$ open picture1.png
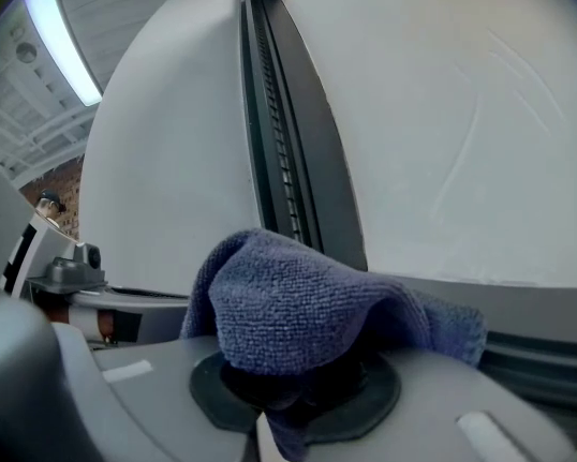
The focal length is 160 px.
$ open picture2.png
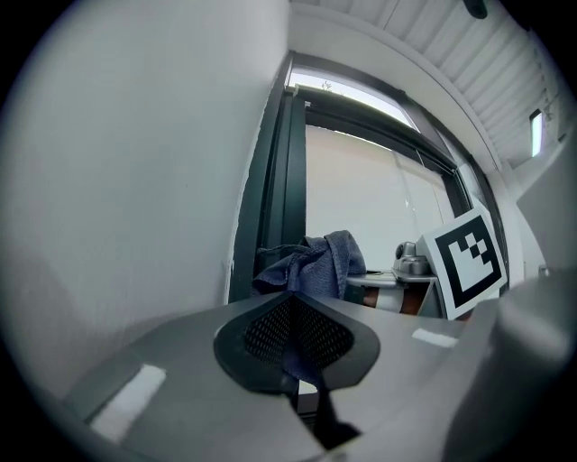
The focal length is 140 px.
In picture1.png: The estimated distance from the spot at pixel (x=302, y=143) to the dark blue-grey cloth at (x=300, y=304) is 157 mm.
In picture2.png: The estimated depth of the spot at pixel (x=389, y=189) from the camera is 360 mm.
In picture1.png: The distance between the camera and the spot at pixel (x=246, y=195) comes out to 228 mm.
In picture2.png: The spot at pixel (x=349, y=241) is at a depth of 124 mm.
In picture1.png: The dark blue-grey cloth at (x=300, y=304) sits 54 mm from the camera.
